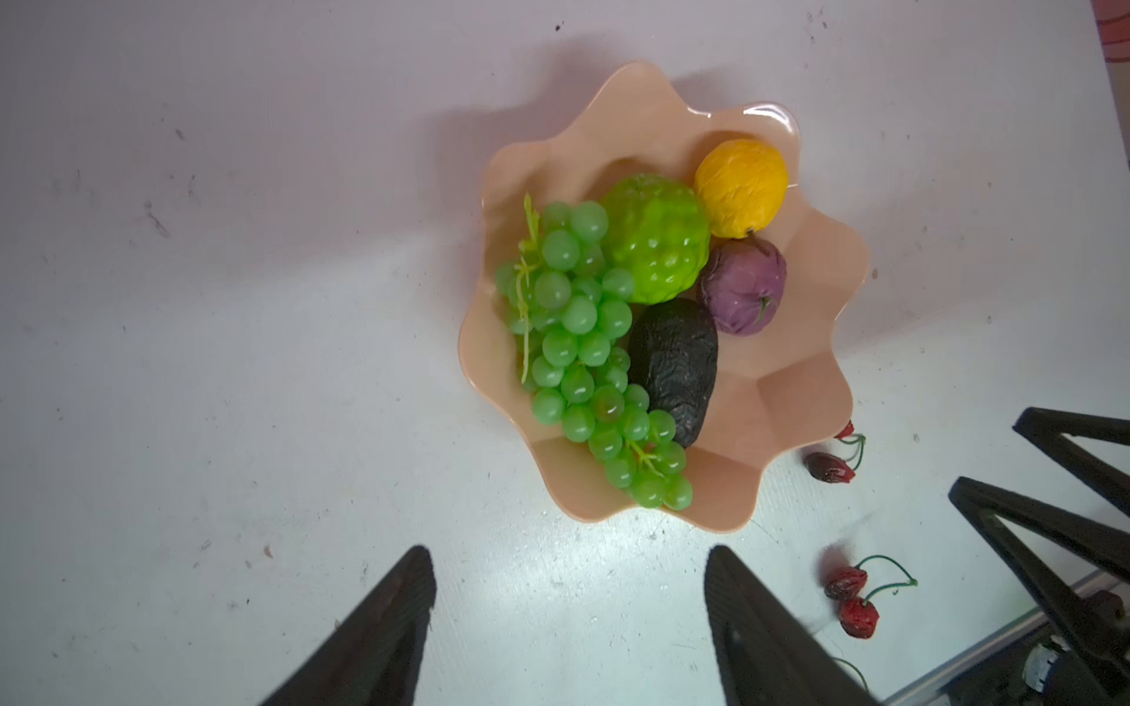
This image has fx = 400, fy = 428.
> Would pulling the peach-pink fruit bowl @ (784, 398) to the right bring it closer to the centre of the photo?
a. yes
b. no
b
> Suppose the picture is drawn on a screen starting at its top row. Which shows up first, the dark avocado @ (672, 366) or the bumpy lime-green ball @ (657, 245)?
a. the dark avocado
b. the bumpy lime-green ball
b
